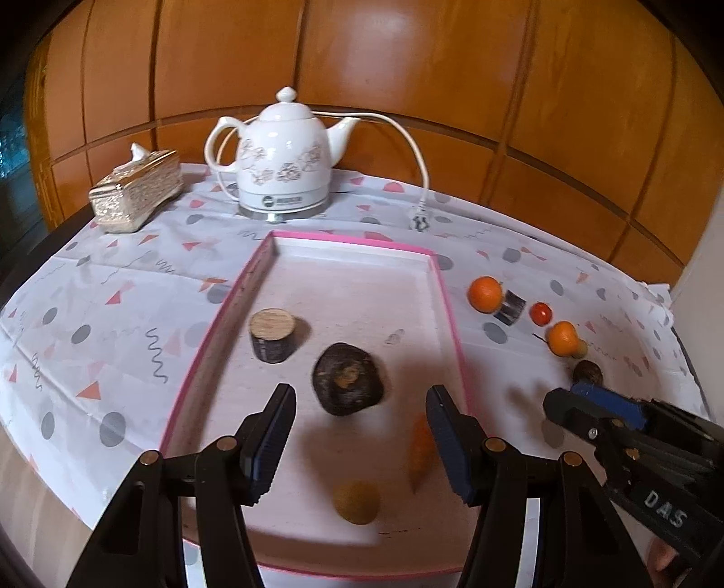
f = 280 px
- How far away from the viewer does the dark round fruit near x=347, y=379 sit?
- 17.5 cm
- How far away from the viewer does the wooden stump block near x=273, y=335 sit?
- 19.0 cm
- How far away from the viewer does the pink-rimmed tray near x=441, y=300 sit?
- 25.0 cm
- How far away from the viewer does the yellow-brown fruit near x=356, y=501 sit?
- 12.5 cm
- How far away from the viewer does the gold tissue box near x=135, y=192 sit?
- 30.7 cm
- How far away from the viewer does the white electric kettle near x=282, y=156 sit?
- 31.0 cm
